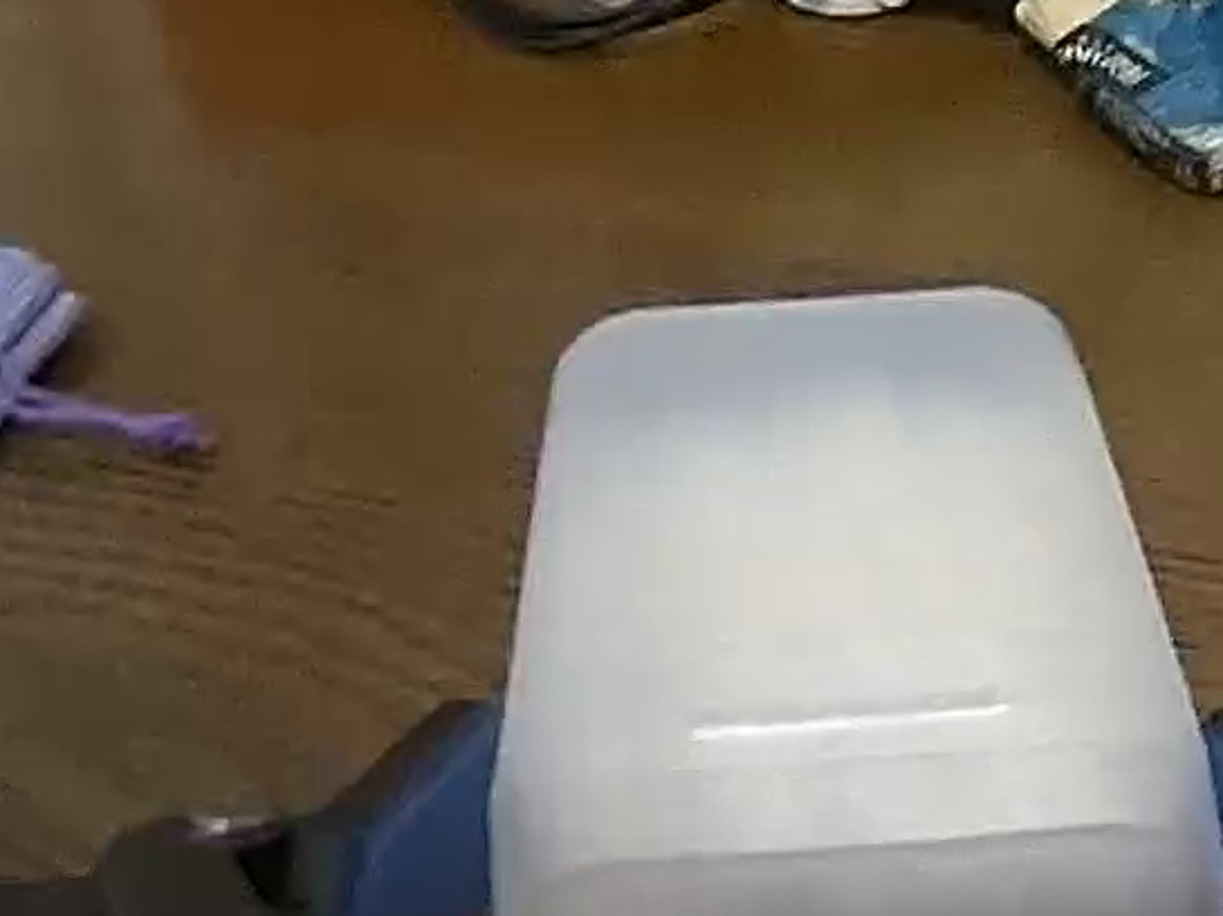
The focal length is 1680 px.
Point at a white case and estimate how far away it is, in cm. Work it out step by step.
Position in the image: (862, 697)
Edge pixels: (499, 727), (1183, 674)
Apparent size = sqrt((1183 - 499)^2 + (727 - 674)^2) = 686 px
True size ≈ 5.2 cm
Distance from the camera = focal length * true size / apparent size = 1680 * 5.2 / 686 = 12.7 cm
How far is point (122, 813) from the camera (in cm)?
18.6
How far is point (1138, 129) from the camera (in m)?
0.296
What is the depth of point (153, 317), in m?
0.270
